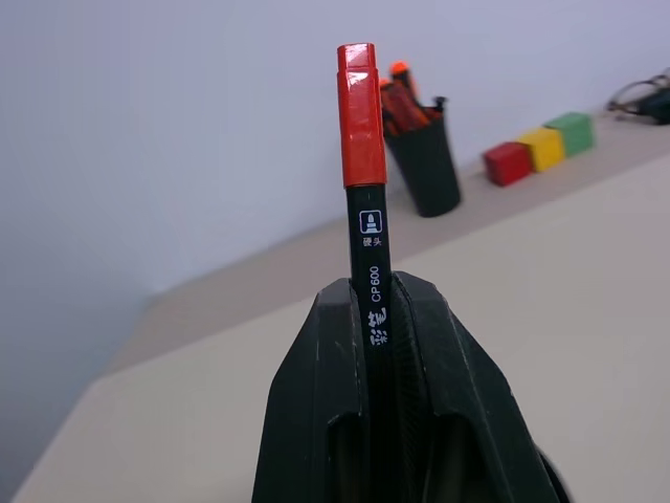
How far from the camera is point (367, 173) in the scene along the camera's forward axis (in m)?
0.098

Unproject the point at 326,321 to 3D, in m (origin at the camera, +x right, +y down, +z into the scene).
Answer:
(-0.002, 0.013, 0.077)

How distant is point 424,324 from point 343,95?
0.197 ft

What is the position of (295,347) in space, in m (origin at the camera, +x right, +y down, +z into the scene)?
(-0.007, 0.017, 0.073)

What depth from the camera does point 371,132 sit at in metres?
0.100

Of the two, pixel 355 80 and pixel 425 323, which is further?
pixel 355 80

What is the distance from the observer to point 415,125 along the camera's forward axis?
46.1cm

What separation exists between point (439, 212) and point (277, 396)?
1.555 ft

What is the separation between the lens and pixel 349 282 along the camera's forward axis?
9.5 centimetres

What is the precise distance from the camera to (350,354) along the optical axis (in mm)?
68

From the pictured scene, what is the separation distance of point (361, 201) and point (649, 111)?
0.549 m

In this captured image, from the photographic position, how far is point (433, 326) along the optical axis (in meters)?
0.073

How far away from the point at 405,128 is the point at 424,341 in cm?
42.7

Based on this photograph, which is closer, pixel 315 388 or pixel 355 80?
pixel 315 388

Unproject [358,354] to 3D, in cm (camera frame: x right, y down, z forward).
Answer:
(0.4, 1.7, 6.9)

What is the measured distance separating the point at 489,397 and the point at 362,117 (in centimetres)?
6.8

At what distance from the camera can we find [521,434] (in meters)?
0.058

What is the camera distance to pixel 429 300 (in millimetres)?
80

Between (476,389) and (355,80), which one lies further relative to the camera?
(355,80)

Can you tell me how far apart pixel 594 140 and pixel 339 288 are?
0.528m

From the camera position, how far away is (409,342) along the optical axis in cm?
7.1
